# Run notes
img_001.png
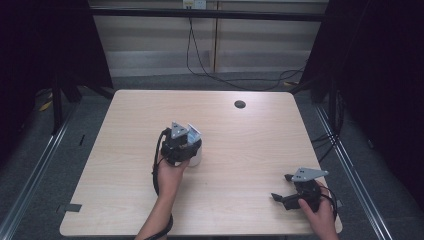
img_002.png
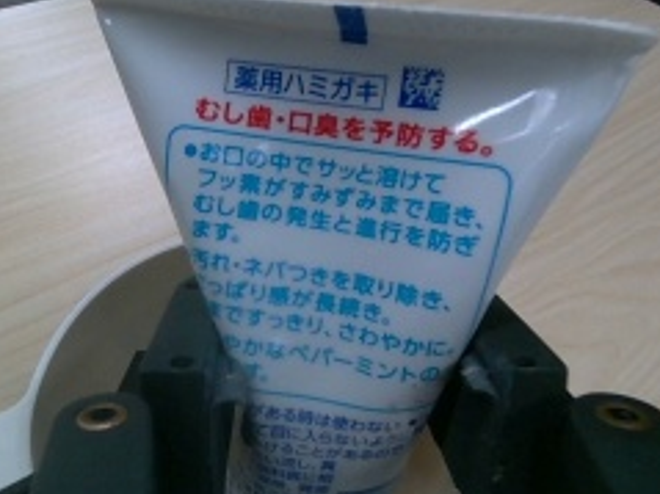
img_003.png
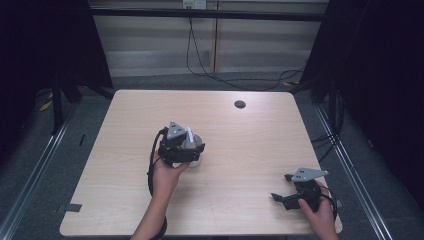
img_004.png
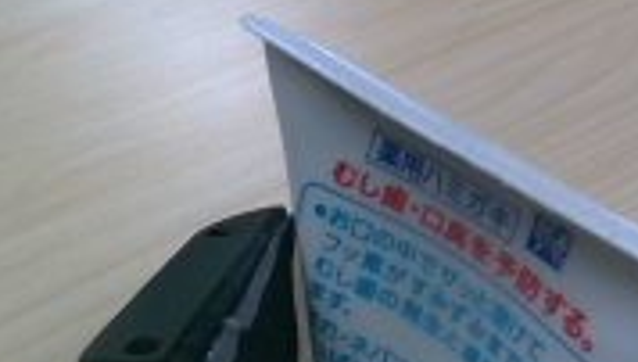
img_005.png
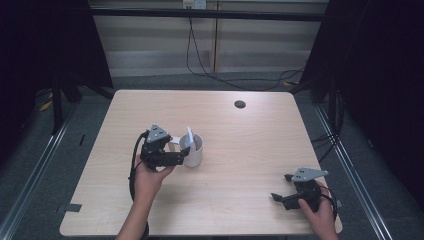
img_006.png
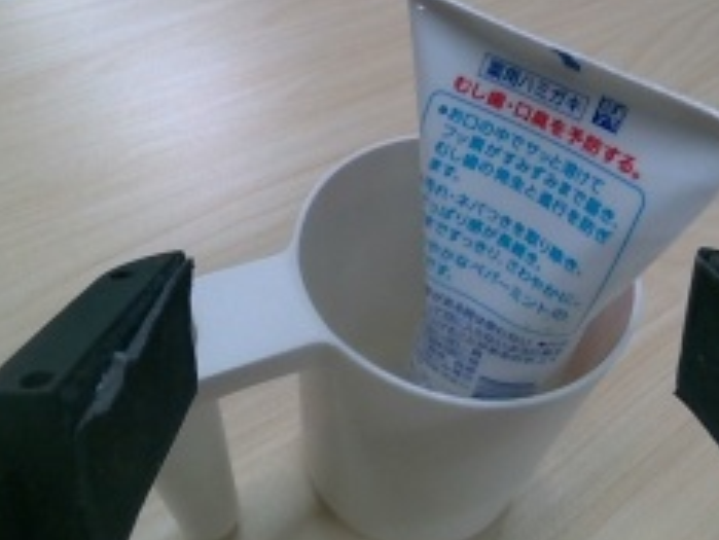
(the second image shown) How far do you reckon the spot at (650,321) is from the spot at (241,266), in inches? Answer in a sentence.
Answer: They're about 8.9 inches apart.
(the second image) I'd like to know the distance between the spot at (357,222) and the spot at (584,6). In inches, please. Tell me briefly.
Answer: About 17.2 inches, straight-line.
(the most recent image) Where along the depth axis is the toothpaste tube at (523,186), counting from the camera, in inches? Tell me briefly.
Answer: Roughly 4.4 inches.
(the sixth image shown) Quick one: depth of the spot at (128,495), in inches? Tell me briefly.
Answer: Around 3.0 inches.
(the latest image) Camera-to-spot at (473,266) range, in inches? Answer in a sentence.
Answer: I'd say 4.8 inches.
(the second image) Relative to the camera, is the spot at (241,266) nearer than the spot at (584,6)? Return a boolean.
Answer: True
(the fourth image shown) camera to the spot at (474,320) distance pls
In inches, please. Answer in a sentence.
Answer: I'd say 3.0 inches.
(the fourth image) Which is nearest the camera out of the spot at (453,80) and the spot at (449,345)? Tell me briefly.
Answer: the spot at (449,345)
